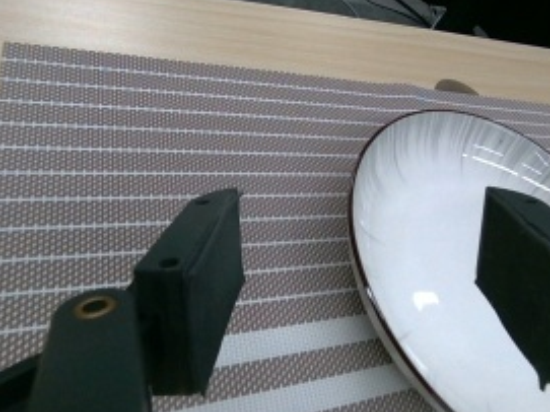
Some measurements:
Tell me the distance from the viewpoint to the plate located at x=427, y=199. [inches] Round it. Reply in plain English.
Along the camera's viewing axis, the plate located at x=427, y=199 is 9 inches out.
Let me know the depth of the placemat located at x=151, y=130. [inches] Round it. Reply in plain English.
The estimated depth of the placemat located at x=151, y=130 from the camera is 9 inches.
closer one? the surface at x=151, y=323 / the surface at x=13, y=110
Reply in plain English.
Between the surface at x=151, y=323 and the surface at x=13, y=110, the one more in the foreground is the surface at x=151, y=323.
Depth estimate for the surface at x=538, y=337, please. [inches] Round it. Reply in plain English.
The estimated depth of the surface at x=538, y=337 from the camera is 3 inches.
Q: distance between the placemat located at x=151, y=130 and the plate located at x=427, y=199, in inches? Round it. Reply in plain English.
Taking depth into account, the placemat located at x=151, y=130 and the plate located at x=427, y=199 are 6 inches apart.
How far off is the surface at x=139, y=258 from the surface at x=13, y=110, in inches? Round it. Reply in plain English.
A straight line from the surface at x=13, y=110 to the surface at x=139, y=258 would be 3 inches long.
